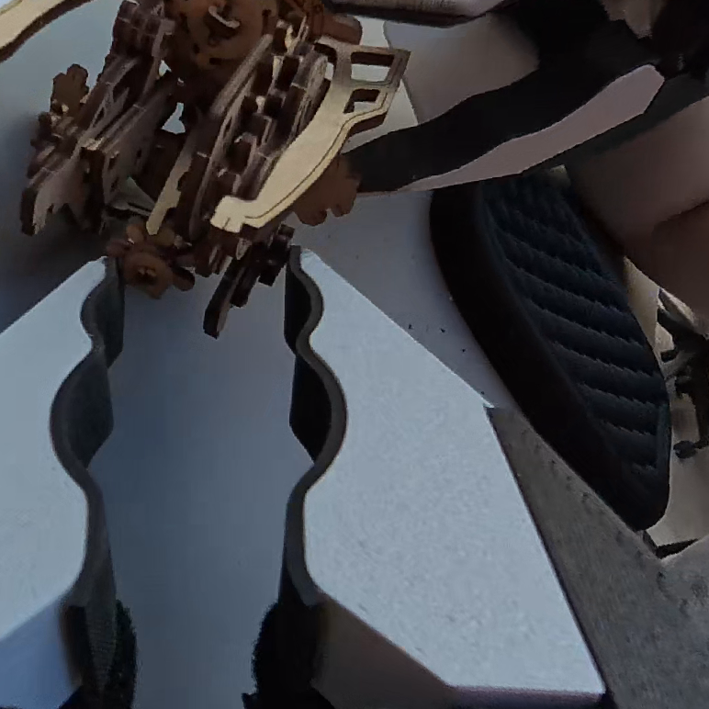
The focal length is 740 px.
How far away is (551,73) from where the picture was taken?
0.671 feet

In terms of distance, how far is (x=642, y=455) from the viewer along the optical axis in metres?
0.362

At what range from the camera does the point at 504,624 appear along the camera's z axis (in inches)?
2.88

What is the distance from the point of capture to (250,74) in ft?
0.407
